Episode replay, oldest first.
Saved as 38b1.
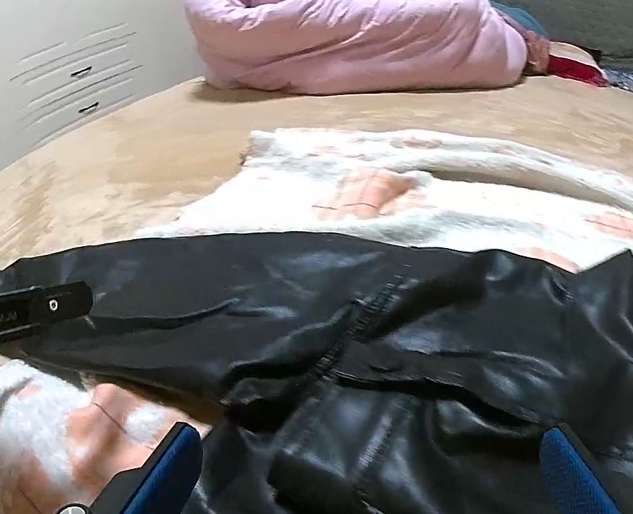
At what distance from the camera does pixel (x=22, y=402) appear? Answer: Around 0.233 m
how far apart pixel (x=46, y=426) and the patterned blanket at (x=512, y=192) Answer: Around 0.496 m
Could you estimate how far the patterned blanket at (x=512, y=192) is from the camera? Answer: Around 0.441 m
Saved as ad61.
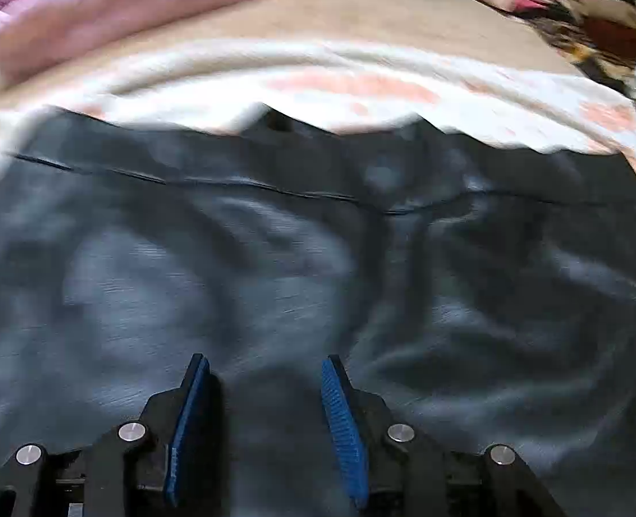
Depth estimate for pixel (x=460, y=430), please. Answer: Around 0.099 m
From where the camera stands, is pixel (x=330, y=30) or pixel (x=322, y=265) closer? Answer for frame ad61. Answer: Pixel (x=322, y=265)
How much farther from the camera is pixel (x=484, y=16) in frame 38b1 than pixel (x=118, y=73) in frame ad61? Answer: 0.513 m
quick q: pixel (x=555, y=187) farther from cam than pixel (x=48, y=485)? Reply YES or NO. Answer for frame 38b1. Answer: YES
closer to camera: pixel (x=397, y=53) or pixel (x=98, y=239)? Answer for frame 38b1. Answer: Pixel (x=98, y=239)
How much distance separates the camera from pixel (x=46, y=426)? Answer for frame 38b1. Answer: Around 0.217 m
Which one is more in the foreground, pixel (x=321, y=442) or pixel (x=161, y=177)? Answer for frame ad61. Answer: Pixel (x=321, y=442)
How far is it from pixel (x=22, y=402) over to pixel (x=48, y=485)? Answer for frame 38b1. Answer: Around 0.076 m
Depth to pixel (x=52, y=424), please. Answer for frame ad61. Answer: Around 0.087 m
